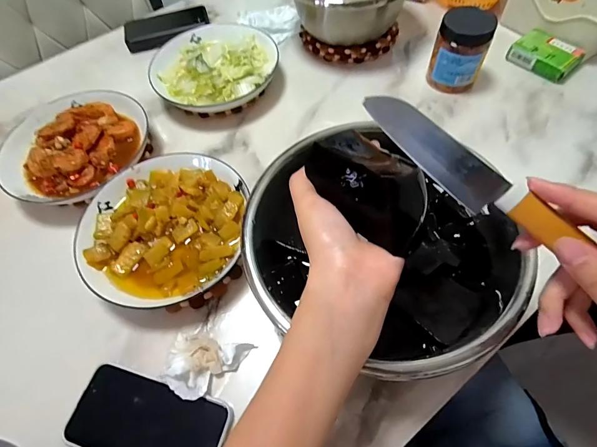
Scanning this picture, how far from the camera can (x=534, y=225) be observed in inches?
7.94

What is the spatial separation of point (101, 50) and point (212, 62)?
0.278m

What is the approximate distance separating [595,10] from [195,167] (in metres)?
0.613

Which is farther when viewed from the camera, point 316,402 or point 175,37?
point 175,37

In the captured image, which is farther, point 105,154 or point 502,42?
point 502,42

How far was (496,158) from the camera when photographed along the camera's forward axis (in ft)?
1.530

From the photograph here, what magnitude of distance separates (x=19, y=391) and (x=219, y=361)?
0.222m

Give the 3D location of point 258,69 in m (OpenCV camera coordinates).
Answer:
(-0.062, -0.237, 0.536)

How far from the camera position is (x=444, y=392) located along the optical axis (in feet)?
1.089

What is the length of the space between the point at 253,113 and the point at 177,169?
0.522 ft

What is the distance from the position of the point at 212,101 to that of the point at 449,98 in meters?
0.355

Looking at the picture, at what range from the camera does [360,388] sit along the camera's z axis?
332mm

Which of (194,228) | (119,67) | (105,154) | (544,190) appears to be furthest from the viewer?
(119,67)

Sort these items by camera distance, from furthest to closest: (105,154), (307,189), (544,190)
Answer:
1. (105,154)
2. (307,189)
3. (544,190)

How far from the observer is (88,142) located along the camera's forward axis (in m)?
0.471

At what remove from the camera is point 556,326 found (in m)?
0.206

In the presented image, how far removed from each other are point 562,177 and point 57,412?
64.4 centimetres

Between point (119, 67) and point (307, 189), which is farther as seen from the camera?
point (119, 67)

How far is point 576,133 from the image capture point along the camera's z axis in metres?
0.465

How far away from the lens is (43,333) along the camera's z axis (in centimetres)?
41.9

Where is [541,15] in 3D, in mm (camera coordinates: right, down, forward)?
(377, -323, 540)

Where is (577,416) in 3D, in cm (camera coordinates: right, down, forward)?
(66.7, 46.2, 83.3)

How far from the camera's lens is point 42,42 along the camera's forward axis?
0.666 metres
